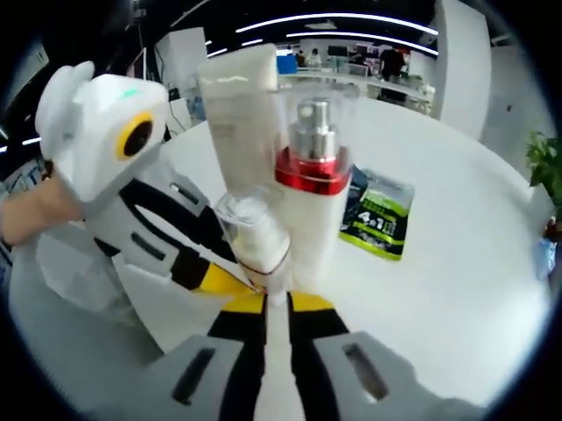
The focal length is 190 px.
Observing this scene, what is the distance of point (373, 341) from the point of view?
0.04 metres

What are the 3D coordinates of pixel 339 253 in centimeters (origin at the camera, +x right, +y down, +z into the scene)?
(6.5, 4.9, 18.9)

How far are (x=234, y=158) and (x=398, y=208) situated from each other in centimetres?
22.8

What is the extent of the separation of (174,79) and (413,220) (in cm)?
472.4

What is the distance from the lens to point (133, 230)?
8.8 centimetres

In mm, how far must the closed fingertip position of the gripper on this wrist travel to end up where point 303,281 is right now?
27

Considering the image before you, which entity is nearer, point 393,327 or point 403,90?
point 393,327

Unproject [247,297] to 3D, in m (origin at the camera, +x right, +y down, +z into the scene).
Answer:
(-0.019, 0.052, 0.099)

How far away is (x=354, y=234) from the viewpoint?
20.3 cm

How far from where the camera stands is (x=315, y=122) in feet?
0.23

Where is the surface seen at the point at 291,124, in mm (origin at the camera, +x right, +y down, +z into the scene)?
(5, -39, 79)

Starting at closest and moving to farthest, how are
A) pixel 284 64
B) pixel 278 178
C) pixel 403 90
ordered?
1. pixel 278 178
2. pixel 403 90
3. pixel 284 64

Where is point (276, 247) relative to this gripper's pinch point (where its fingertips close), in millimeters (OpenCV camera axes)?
(-13, -35, -34)

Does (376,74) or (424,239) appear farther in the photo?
(376,74)

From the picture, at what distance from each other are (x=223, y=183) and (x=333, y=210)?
0.807ft

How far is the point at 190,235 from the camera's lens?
0.451 ft

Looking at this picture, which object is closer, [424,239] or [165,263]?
[165,263]

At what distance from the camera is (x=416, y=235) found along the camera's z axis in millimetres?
188

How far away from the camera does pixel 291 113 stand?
74 millimetres

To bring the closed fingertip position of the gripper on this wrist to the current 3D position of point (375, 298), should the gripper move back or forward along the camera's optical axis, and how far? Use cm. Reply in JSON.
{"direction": "forward", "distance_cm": 1.9}

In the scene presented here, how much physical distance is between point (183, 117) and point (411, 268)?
7.449 ft

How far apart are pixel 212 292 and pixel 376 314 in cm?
14.6

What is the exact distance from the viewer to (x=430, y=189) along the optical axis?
0.807ft

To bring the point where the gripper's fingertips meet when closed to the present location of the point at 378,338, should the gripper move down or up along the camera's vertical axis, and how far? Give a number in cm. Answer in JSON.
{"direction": "down", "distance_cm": 6.2}

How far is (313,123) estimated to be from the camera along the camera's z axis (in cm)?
7.2

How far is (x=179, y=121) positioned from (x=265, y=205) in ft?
7.16

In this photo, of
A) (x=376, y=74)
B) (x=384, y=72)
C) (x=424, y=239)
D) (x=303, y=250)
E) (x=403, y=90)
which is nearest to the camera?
(x=303, y=250)
